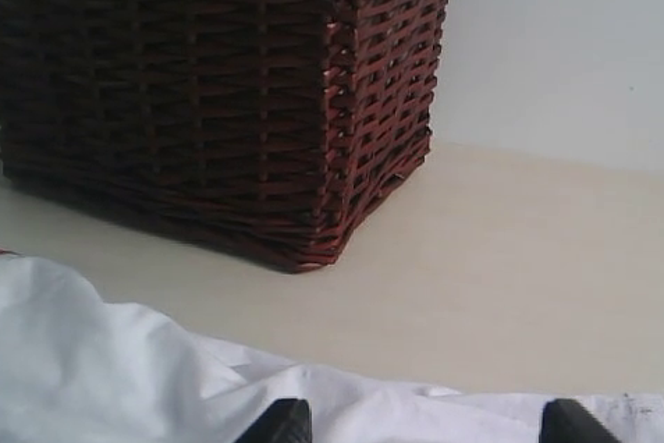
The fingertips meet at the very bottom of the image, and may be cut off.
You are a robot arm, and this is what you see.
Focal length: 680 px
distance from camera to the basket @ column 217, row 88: 407 millimeters
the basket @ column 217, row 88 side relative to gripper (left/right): Left
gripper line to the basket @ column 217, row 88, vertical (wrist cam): Up 23 millimeters
